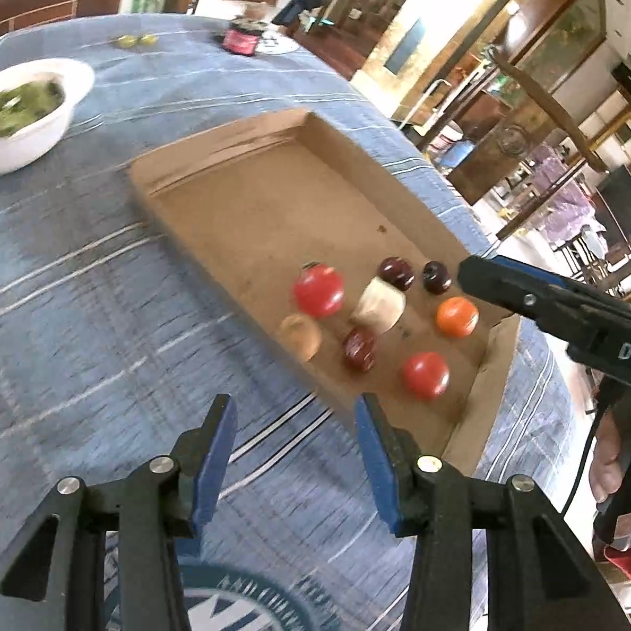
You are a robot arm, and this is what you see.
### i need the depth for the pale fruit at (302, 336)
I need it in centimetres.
18.6 centimetres.

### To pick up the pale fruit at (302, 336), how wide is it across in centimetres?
2.7 centimetres.

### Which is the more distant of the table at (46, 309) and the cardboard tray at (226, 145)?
The cardboard tray.

